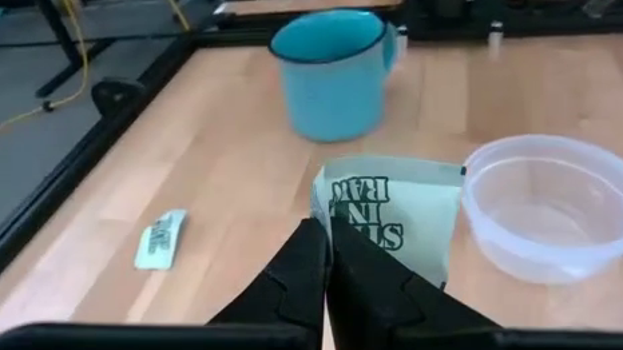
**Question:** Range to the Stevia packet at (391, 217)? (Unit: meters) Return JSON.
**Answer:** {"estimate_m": 0.112}

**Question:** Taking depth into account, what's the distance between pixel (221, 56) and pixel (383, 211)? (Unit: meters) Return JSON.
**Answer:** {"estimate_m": 0.558}

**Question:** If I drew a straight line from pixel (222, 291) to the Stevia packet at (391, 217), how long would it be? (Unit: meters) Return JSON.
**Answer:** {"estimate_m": 0.244}

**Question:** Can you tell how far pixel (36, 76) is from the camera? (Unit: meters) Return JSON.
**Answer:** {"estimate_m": 2.620}

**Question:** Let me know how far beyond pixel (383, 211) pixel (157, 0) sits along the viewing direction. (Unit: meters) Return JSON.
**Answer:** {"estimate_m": 3.166}

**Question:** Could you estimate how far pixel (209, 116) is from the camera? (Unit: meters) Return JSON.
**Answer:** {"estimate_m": 0.504}

